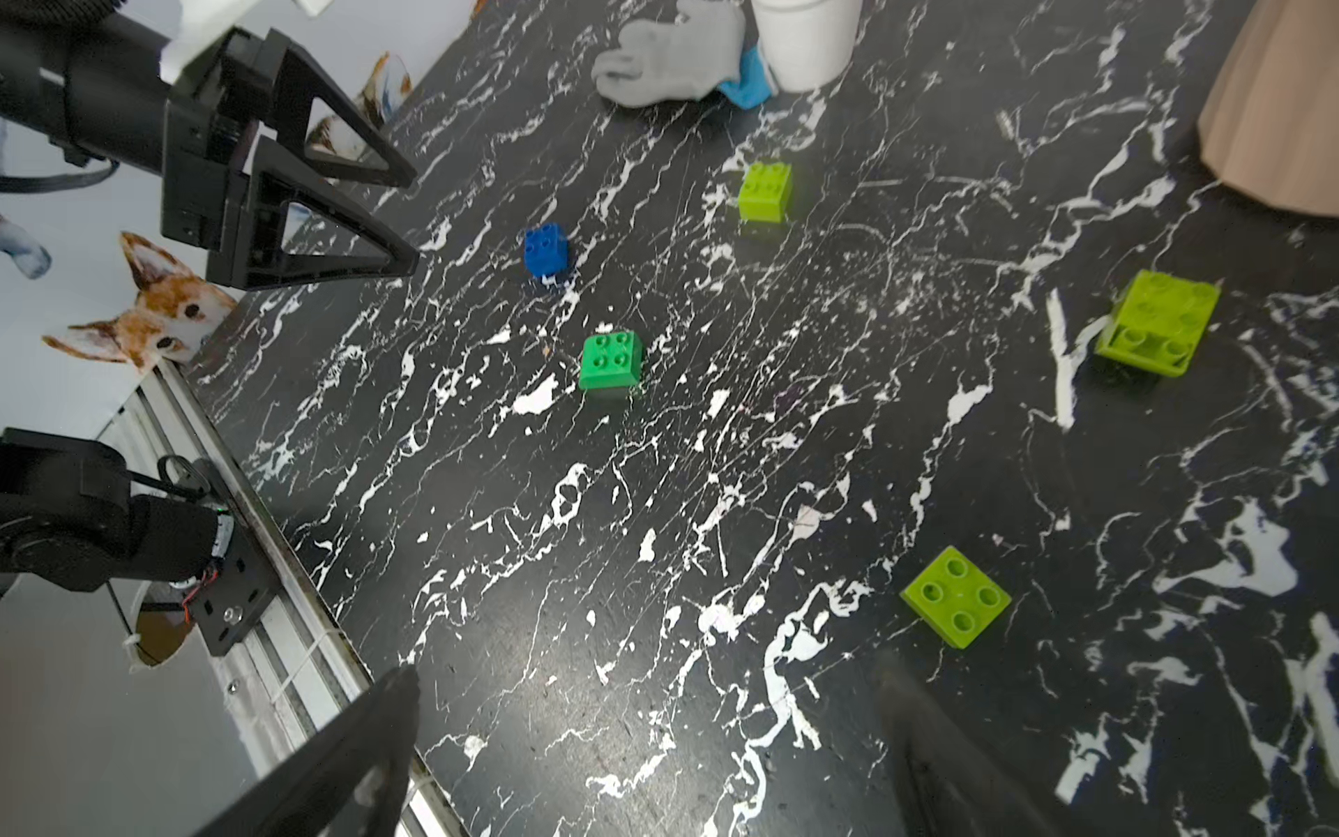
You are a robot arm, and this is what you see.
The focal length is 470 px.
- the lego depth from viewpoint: 13 inches.
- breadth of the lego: 2 inches.
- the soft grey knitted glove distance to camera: 17 inches.
